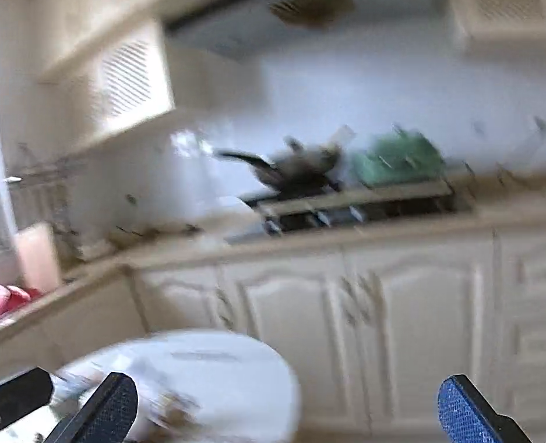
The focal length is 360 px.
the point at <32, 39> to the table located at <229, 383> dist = 2.0 m
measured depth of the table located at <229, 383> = 0.5 m
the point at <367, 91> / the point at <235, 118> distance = 0.6 m
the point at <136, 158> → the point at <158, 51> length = 0.7 m
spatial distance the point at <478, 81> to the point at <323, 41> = 0.7 m
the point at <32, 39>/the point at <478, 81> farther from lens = The point at <32, 39>
